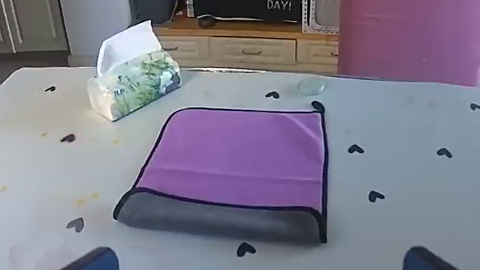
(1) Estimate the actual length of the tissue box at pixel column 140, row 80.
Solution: 0.189 metres
